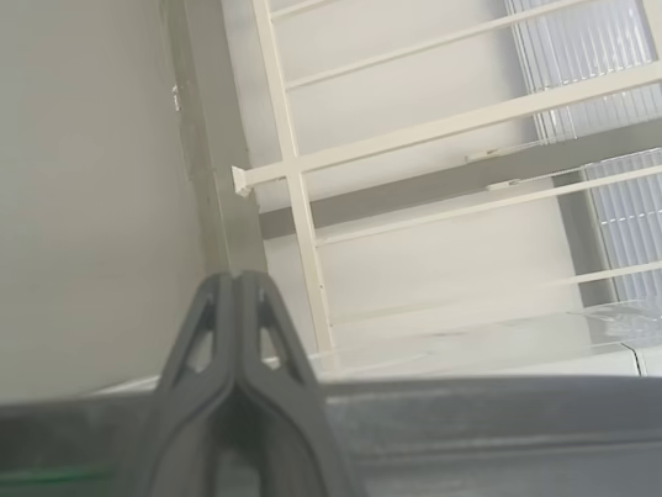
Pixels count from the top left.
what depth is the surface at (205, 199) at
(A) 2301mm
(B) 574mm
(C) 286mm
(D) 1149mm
D
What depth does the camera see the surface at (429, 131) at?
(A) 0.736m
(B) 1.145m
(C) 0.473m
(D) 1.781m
B
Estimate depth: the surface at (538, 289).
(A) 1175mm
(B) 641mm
A
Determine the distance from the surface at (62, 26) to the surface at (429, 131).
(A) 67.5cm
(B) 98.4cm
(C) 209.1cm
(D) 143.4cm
A
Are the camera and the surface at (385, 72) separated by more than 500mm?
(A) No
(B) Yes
B
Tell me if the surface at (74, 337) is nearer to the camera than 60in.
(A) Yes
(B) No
A
